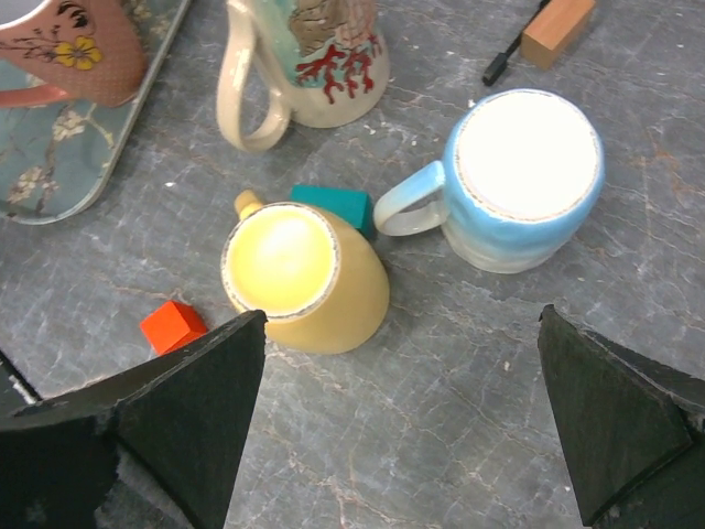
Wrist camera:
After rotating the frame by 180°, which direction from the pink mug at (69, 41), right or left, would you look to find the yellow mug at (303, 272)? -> left
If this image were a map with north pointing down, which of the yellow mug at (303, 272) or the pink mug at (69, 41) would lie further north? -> the yellow mug
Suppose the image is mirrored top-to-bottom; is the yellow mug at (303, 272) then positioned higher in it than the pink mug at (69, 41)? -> yes
